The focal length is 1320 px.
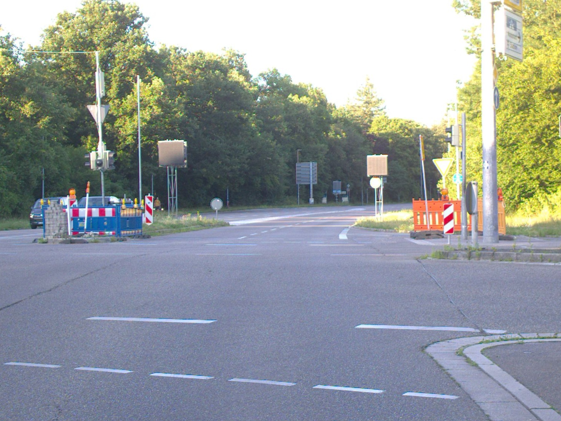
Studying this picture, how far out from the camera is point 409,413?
8531 millimetres

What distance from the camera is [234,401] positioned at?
9.01m

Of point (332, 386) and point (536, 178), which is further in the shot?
point (536, 178)

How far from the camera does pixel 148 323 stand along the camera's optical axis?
14.0 meters

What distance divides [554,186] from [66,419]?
53.4 m

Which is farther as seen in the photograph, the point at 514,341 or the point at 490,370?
the point at 514,341

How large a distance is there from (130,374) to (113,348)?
155 cm

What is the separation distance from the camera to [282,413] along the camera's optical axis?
8571 mm

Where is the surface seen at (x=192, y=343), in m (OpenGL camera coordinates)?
(-0.81, -1.22, -12.20)

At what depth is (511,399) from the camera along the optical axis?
9.06 m

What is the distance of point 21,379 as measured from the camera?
10.1 m

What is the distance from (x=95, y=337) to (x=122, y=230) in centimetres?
2715

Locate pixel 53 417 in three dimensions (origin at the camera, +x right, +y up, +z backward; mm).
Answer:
(-1464, -1322, -8485)

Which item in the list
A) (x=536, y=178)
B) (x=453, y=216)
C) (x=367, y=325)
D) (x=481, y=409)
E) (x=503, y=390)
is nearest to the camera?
(x=481, y=409)

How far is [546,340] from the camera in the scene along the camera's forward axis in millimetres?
12292

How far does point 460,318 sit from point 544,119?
47.1 m

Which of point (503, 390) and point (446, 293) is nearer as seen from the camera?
point (503, 390)

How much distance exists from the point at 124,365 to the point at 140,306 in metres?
5.03

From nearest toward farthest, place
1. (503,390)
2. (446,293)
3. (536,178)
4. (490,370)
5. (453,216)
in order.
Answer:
(503,390)
(490,370)
(446,293)
(453,216)
(536,178)

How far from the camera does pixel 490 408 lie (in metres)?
8.83

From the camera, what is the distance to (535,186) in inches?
2398

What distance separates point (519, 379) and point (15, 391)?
377 cm

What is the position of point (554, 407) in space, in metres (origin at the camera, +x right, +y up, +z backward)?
(1.83, -1.30, -8.78)
